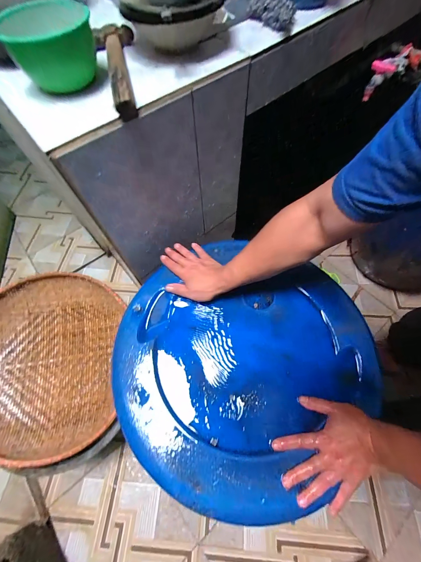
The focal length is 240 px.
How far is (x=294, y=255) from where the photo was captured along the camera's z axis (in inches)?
15.45

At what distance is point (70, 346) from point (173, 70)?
84.2 centimetres

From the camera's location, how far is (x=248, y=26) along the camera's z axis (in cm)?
47.6

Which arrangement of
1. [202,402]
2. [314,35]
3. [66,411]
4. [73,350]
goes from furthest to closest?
[73,350] > [66,411] > [314,35] > [202,402]

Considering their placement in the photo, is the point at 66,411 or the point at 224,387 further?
the point at 66,411

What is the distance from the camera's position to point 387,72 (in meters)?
0.646

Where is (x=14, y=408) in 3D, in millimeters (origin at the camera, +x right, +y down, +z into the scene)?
(-605, 393, 736)

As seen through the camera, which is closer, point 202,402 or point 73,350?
point 202,402

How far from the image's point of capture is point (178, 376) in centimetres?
46.7

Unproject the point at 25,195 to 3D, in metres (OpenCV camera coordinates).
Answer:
(-1.130, -0.522, 1.456)

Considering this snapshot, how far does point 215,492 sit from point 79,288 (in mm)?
728

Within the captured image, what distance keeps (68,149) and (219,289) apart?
13.41 inches

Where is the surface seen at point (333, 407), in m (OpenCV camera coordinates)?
(0.209, 0.216, 0.407)

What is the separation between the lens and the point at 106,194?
442mm

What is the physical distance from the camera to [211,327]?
51.3 centimetres

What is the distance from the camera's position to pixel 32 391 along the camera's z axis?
769 mm

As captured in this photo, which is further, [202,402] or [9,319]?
[9,319]

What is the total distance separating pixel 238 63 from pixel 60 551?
1.401 metres

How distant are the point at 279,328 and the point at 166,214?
373mm

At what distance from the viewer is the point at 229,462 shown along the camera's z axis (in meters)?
0.399

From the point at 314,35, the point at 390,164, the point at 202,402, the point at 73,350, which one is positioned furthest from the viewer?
the point at 73,350

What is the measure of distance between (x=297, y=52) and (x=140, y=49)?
321mm

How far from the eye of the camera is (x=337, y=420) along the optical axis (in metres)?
0.393
